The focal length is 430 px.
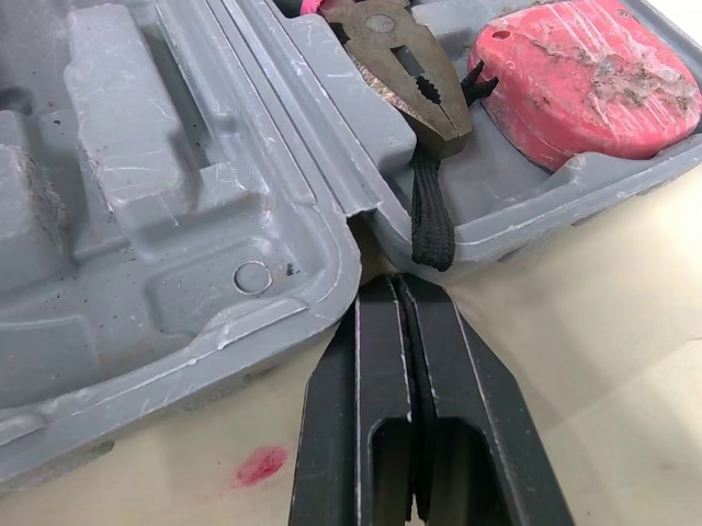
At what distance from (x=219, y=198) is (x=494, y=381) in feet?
0.21

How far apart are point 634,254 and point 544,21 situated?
2.76 inches

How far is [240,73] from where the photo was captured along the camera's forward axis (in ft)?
0.33

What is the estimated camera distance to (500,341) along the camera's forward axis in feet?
0.31

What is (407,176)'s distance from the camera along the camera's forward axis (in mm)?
102

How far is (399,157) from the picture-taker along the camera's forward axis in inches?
3.91

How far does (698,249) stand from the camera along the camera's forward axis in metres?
0.11

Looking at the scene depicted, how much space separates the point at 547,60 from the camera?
113 mm

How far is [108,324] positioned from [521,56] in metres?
0.12

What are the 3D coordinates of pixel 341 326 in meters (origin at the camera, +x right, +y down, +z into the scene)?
(-0.002, 0.012, 0.080)

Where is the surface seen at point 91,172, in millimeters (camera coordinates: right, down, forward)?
(-58, -20, 96)

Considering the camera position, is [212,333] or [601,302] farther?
[601,302]

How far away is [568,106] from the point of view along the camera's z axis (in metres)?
0.11

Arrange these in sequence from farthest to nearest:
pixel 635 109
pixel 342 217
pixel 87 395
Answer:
pixel 635 109 > pixel 342 217 > pixel 87 395

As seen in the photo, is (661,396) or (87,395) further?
(661,396)

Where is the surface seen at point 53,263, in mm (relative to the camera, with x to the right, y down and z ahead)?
(-58, 0, 83)

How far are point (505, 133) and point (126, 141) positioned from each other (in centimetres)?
9.6

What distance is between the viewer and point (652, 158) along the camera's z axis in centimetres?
10.8

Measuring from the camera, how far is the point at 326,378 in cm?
6.8

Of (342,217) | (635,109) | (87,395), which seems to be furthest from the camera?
(635,109)

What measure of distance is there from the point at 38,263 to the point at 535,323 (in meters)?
0.10

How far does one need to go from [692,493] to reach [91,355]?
122 mm

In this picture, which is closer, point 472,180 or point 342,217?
point 342,217
